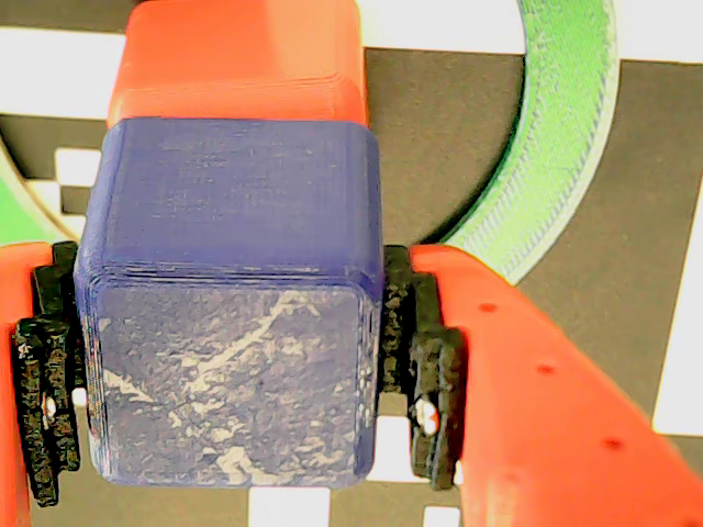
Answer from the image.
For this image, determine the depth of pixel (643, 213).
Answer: 179 millimeters.
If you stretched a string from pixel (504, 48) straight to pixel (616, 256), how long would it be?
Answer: 61 millimeters.
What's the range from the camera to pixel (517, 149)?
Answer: 173 millimeters.
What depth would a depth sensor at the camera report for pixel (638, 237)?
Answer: 182 millimeters.
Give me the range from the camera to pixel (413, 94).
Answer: 169 millimeters.
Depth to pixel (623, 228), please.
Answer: 181 millimeters.
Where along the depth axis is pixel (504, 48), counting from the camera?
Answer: 166 millimeters.
